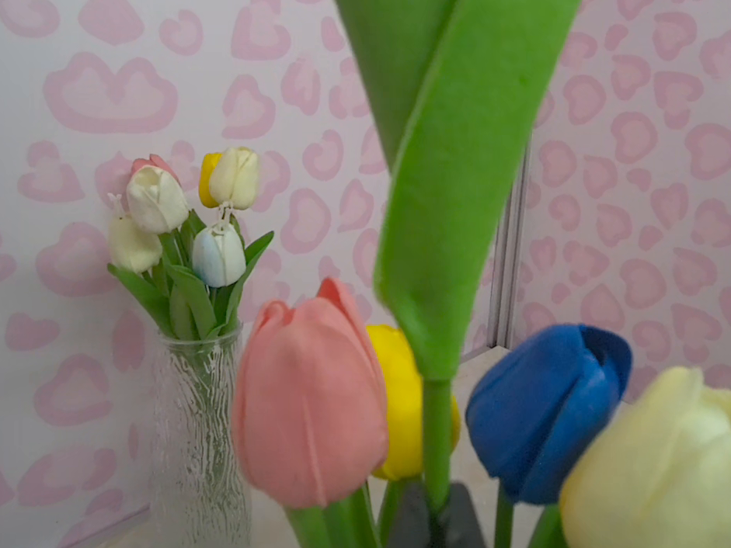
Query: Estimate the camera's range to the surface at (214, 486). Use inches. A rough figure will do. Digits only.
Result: 19
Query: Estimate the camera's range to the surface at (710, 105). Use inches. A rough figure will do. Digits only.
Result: 25
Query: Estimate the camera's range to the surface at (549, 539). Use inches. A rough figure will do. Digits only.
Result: 5
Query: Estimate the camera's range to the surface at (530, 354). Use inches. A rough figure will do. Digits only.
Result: 5
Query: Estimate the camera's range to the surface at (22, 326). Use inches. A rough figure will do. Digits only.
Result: 19
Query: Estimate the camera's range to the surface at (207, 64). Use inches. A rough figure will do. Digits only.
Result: 20
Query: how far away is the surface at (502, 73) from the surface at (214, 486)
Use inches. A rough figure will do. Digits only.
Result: 18
